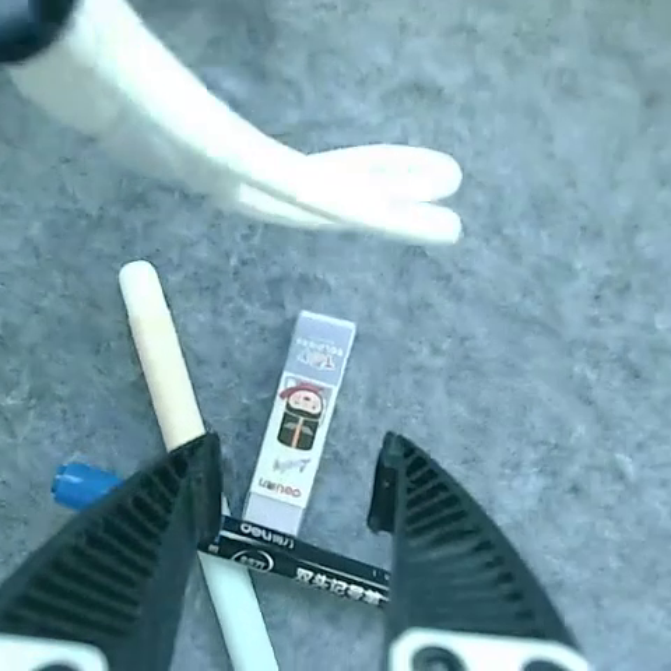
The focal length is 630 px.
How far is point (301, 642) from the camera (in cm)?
18.3
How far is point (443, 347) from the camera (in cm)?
18.1
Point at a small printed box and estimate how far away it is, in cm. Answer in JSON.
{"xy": [312, 376], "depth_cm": 16.9}
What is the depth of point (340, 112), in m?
0.187
